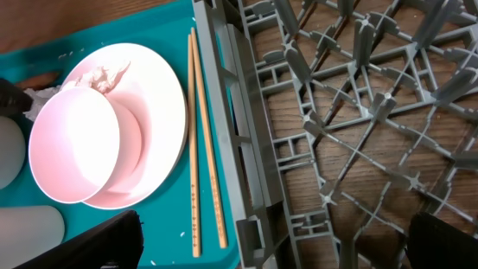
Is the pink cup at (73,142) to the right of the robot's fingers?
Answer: No
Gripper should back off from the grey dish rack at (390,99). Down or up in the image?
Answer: Down
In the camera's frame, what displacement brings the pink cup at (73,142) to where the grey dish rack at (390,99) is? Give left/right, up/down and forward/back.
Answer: 31.4 centimeters to the right, then 3.8 centimeters up, then 17.0 centimeters back
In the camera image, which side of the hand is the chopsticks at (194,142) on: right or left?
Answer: Left
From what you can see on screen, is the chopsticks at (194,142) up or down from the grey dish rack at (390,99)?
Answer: Down
